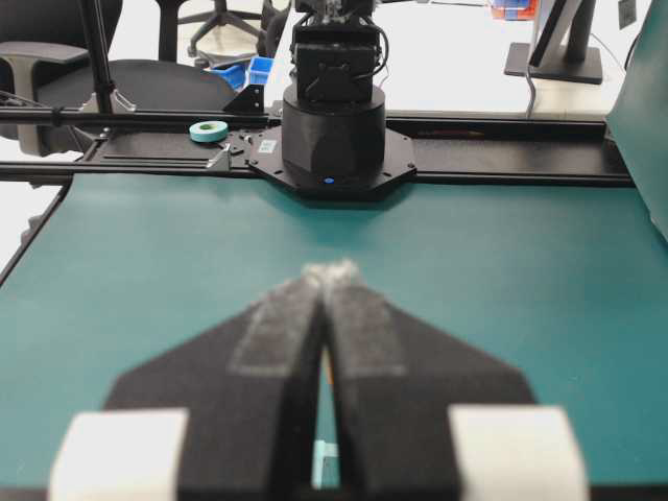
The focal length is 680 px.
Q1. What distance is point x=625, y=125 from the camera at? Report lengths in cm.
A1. Roughly 81.6 cm.

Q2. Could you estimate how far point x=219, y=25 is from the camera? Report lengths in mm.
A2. 3170 mm, roughly.

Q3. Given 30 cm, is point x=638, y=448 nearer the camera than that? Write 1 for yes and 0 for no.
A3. 0

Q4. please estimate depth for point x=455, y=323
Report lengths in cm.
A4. The camera is 59.5 cm from point x=455, y=323.

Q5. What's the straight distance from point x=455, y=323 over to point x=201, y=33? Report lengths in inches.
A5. My estimate is 110.9 in.

